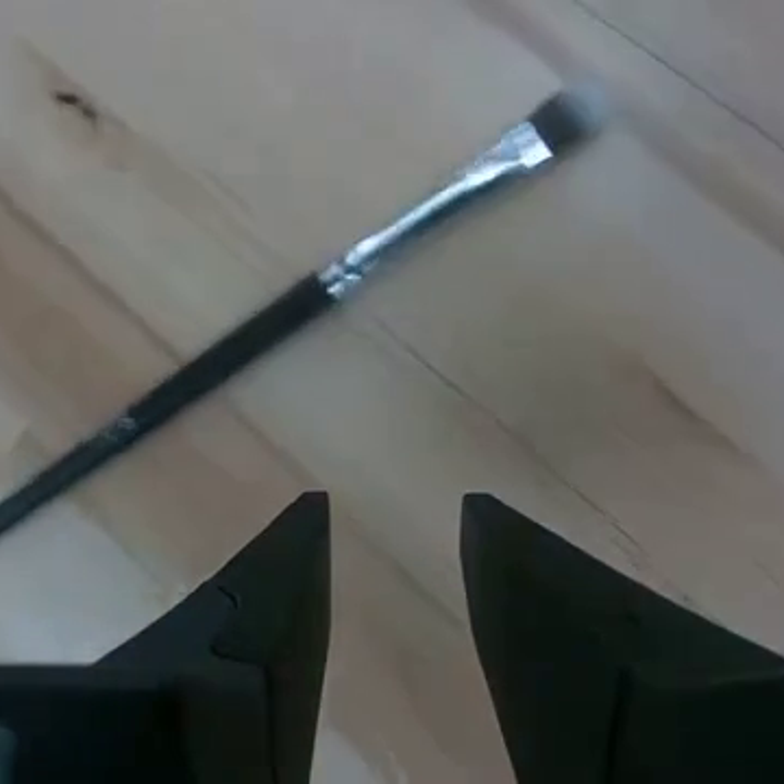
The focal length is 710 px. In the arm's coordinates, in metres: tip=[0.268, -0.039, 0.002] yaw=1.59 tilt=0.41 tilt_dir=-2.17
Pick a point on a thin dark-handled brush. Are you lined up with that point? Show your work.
Thin dark-handled brush: at (560, 123)
Where the gripper would land: (416, 491)
Gap right in the image: about 0.021 m
Gap up in the image: about 0.061 m
Image right, in the arm's axes = (cos(yaw), sin(yaw)) = (cos(1.59), sin(1.59)) = (-0.019, 1.000)
Image up, in the arm's axes = (-sin(yaw), cos(yaw)) = (-1.000, -0.019)
Move = gap right * image right + gap up * image up = 0.021 * (-0.019, 1.000) + 0.061 * (-1.000, -0.019) = (-0.061, 0.020) m
New position = tip + move = (0.268, -0.039) + (-0.061, 0.020) = (0.207, -0.019) m
Distance to move = sqrt((-0.061)^2 + 0.020^2) = 0.064 m
Lined up (within 0.02 m)? 0.064 >= 0.02, so no
